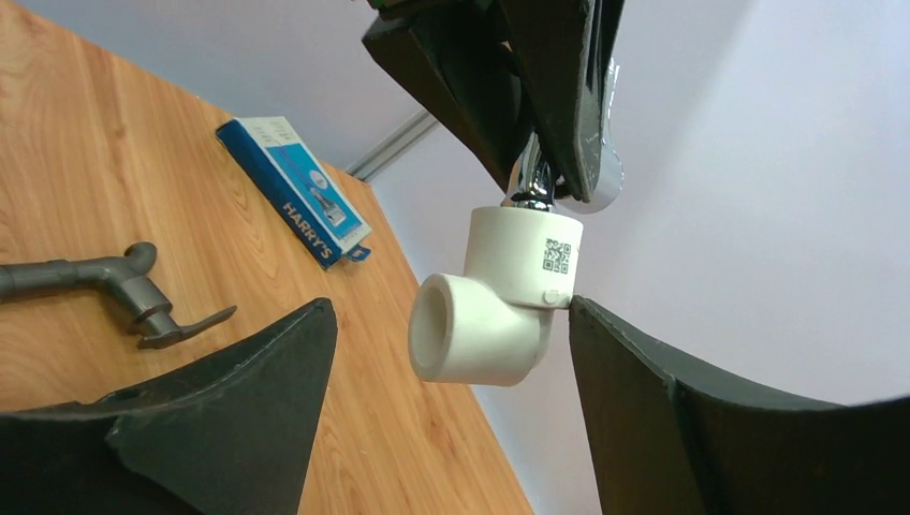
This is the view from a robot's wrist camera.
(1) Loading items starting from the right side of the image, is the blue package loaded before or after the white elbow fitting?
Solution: after
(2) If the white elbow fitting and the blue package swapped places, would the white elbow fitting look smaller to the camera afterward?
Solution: yes
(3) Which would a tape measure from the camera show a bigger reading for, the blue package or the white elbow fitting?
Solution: the blue package
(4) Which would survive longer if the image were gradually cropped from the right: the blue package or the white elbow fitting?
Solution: the blue package
